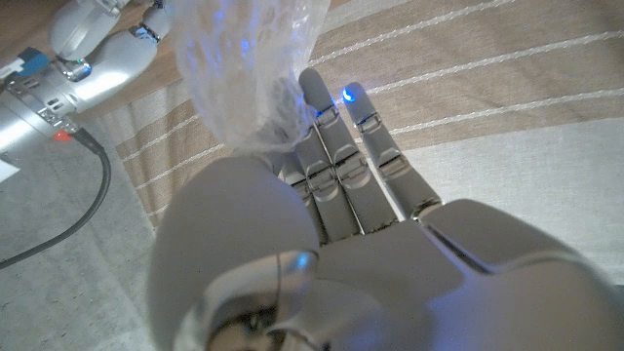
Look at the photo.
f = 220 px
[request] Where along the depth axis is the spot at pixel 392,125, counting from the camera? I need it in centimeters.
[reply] Looks like 59 cm.
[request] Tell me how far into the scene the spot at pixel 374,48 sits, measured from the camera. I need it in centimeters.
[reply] About 55 cm from the camera.
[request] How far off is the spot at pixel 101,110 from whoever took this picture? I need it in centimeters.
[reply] Estimated at 76 cm.
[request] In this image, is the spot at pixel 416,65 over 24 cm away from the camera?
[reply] yes
